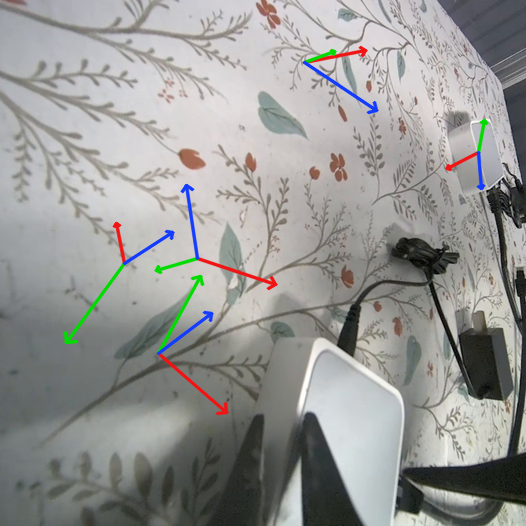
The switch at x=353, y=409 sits 0.035 meters from the gripper's fingertips.
